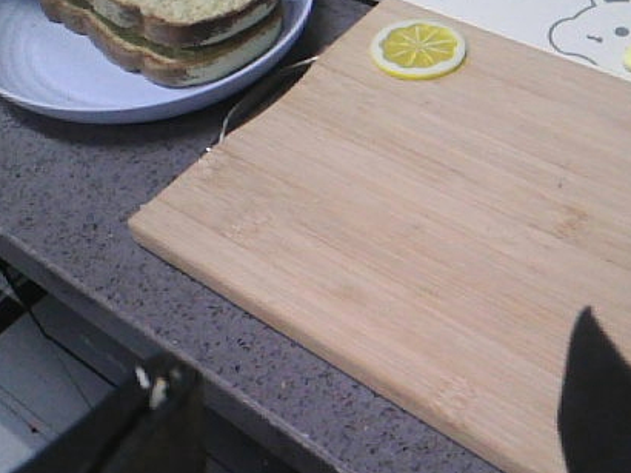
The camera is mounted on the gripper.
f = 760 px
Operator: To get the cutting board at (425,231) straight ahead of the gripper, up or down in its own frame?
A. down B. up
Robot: A. down
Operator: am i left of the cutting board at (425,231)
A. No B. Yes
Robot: B. Yes
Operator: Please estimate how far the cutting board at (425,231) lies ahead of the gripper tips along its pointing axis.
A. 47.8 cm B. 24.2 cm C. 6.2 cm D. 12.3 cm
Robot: B. 24.2 cm
